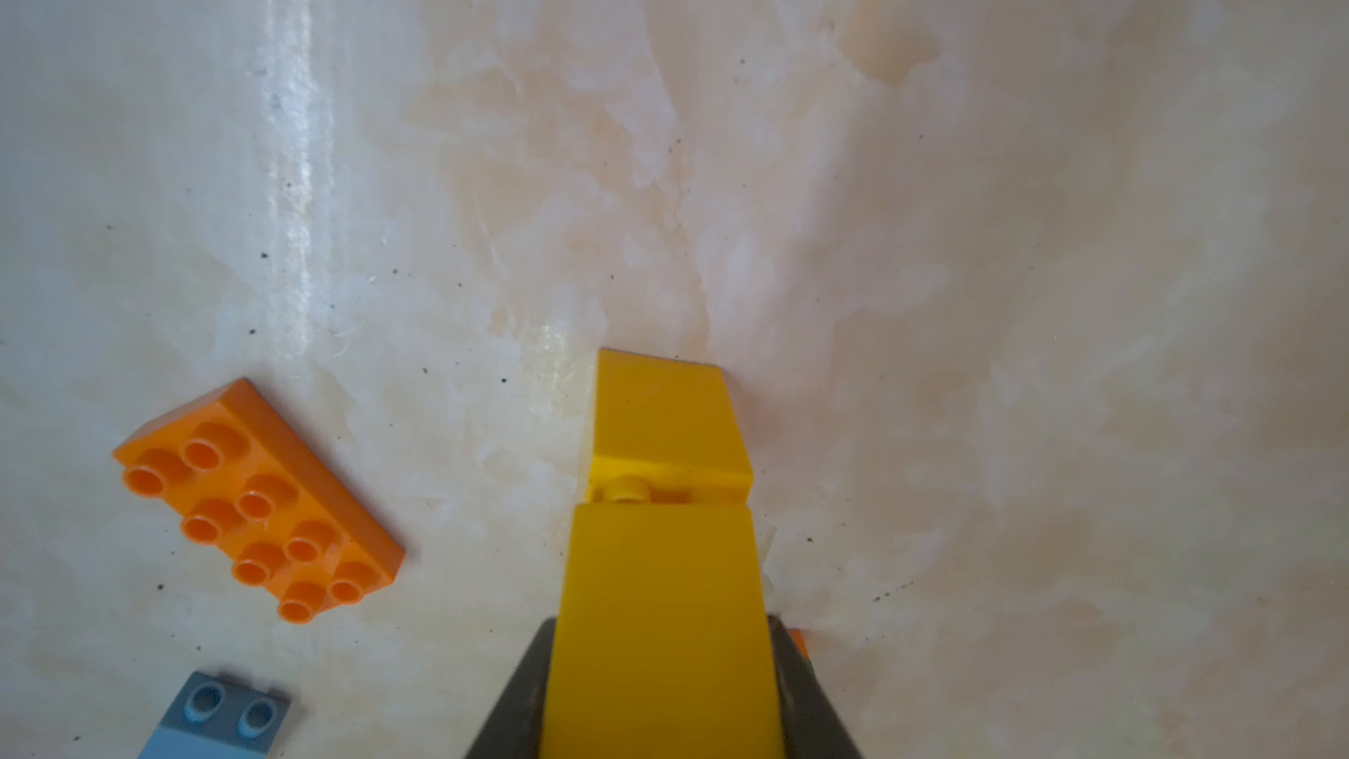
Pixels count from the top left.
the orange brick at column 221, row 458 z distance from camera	121 mm
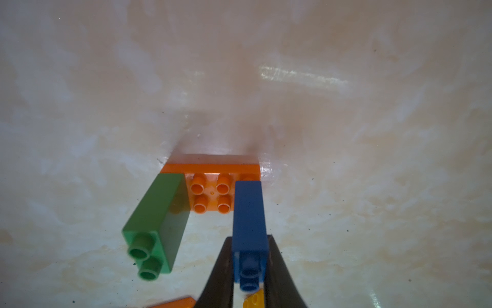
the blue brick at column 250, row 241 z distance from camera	73 mm
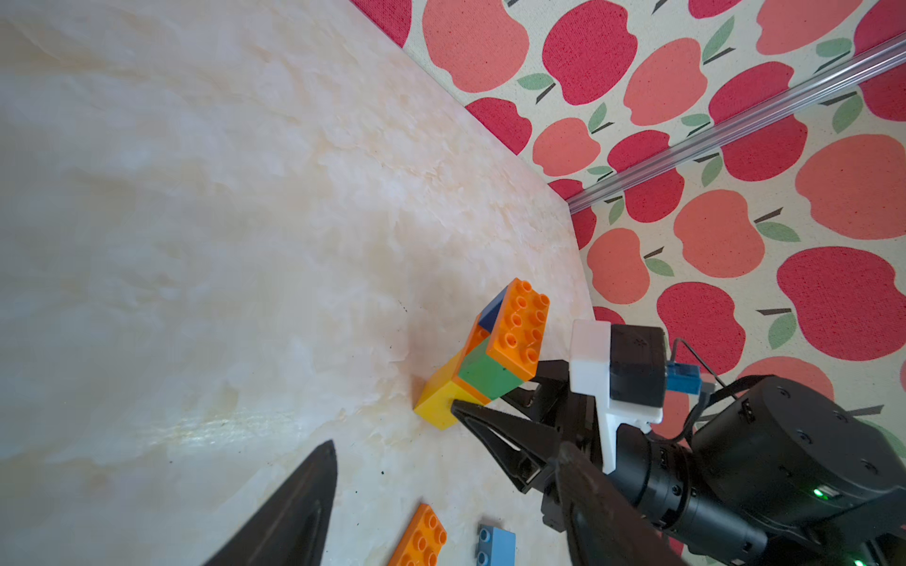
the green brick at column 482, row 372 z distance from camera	200 mm
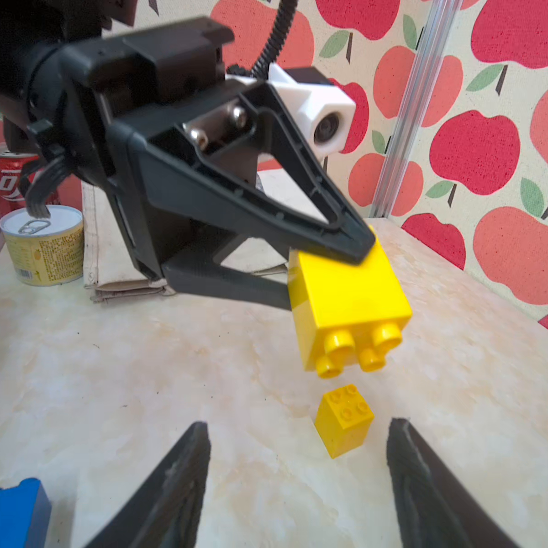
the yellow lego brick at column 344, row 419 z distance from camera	241 mm
